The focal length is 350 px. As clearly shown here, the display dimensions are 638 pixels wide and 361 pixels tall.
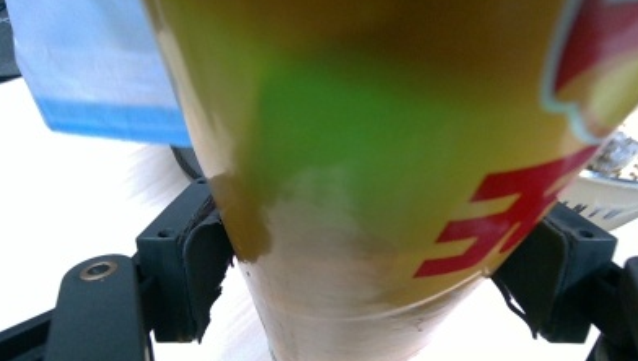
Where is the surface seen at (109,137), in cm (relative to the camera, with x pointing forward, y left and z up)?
(19.9, 11.7, 2.4)

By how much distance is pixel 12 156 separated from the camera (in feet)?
1.188

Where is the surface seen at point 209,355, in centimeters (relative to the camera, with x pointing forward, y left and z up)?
(26.0, 8.0, -12.8)

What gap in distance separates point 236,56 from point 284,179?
0.017m

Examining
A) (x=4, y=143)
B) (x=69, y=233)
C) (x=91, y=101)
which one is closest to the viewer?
(x=91, y=101)

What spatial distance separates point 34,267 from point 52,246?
2.0cm

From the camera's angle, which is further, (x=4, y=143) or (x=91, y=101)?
(x=4, y=143)

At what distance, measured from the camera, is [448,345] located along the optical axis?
268 mm

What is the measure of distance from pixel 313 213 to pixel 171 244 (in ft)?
0.117

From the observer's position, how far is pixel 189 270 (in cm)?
7.3

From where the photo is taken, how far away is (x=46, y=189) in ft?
1.119

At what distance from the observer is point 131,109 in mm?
186

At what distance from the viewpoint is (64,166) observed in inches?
14.07

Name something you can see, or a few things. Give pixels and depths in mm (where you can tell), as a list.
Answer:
- white bowl (625, 184)
- canister (373, 169): 43 mm

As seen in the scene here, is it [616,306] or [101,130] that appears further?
[101,130]

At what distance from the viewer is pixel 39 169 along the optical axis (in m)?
0.354

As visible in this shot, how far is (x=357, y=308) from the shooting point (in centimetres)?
7.0

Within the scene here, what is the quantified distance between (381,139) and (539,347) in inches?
12.44
